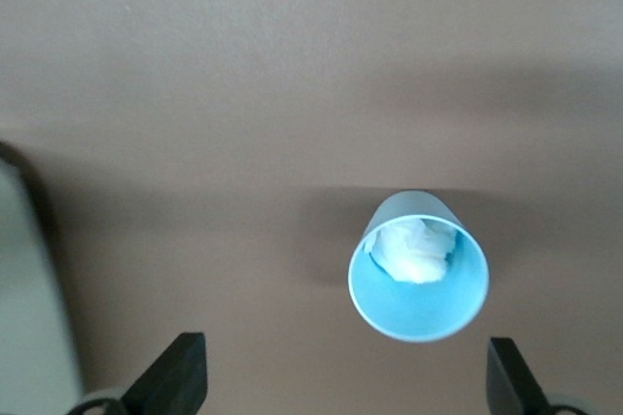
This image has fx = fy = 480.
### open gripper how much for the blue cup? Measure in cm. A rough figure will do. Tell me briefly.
Around 8 centimeters, I'd say.

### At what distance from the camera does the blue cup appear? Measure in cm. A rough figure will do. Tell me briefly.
That's 29 centimeters.

